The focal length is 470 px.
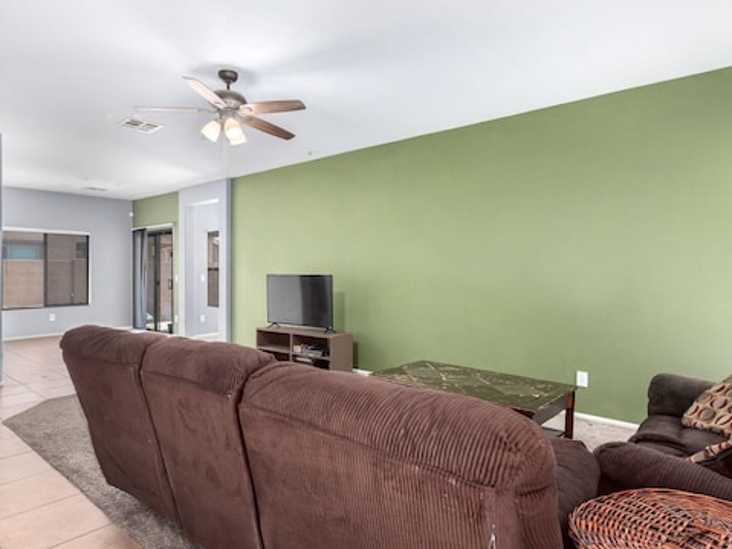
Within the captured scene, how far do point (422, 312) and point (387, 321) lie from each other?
47 cm

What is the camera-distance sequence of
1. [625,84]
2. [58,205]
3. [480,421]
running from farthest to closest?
[58,205] → [625,84] → [480,421]

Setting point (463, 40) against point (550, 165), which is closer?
point (463, 40)

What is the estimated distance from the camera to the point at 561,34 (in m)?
2.85

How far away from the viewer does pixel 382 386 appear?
1.20m

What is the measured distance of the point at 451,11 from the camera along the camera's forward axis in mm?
2574

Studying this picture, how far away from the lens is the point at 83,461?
288 centimetres

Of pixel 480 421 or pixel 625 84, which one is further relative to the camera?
pixel 625 84

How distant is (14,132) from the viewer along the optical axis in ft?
15.0

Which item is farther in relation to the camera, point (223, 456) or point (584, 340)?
point (584, 340)

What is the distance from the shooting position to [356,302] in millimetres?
5469

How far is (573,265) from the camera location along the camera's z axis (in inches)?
159

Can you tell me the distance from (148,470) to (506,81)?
11.1 feet

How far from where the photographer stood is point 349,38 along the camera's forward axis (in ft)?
9.34

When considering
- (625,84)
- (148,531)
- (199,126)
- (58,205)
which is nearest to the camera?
(148,531)

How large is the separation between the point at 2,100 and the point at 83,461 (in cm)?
302

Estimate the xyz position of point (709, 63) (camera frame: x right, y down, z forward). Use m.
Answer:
(2.33, -1.44, 3.32)

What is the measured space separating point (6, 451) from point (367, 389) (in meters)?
3.10

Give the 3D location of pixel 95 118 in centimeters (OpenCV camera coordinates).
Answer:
(-254, -146, 420)

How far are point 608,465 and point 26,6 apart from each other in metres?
3.38

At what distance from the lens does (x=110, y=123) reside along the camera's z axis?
14.3ft

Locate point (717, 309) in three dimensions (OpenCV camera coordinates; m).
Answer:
(2.46, 0.24, 3.47)

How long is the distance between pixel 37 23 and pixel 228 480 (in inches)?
108
